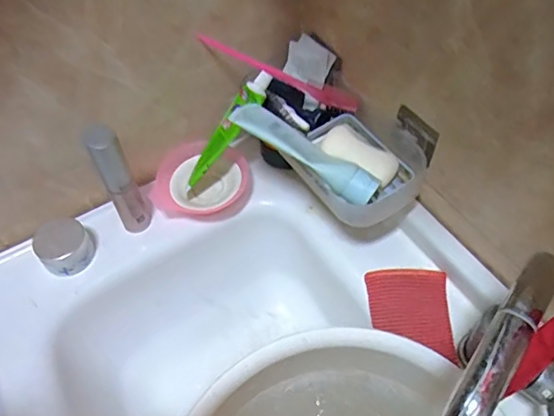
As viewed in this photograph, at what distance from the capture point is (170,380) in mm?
653

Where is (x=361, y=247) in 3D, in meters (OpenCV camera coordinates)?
(0.104, 0.049, 0.632)

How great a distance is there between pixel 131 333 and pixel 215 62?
34.2 centimetres

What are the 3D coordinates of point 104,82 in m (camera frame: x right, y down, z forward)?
(-0.181, -0.132, 0.542)

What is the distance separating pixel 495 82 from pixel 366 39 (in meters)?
0.15

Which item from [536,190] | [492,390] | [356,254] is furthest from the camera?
[356,254]

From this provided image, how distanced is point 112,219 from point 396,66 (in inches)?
14.91

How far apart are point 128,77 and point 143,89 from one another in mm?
29

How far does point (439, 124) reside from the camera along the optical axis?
1.667 ft

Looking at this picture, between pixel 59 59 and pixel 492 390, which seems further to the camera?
pixel 59 59

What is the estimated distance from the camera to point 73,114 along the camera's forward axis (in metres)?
0.55

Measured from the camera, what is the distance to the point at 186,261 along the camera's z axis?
63.8 centimetres

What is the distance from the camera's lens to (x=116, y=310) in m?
0.61

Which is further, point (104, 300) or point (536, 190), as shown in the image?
point (104, 300)

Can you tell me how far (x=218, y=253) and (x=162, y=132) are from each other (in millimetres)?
166

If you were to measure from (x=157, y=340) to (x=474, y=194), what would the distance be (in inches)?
16.17

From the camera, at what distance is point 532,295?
308 mm

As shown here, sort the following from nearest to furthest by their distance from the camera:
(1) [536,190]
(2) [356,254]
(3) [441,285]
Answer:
(1) [536,190]
(3) [441,285]
(2) [356,254]

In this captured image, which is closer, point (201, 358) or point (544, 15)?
point (544, 15)

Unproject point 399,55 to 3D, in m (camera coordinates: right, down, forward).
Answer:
(0.121, -0.151, 0.508)

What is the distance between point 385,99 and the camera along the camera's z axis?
0.57 m

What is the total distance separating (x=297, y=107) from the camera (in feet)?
2.06

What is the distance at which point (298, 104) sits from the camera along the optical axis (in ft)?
2.11
